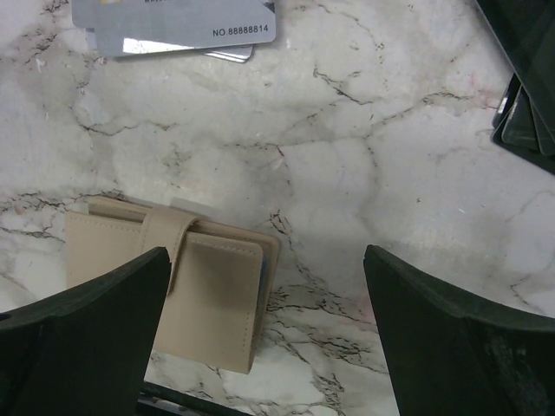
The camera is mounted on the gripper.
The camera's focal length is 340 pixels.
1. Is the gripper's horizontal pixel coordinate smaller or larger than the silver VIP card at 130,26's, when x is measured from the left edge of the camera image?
larger
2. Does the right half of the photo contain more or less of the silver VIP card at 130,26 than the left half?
less
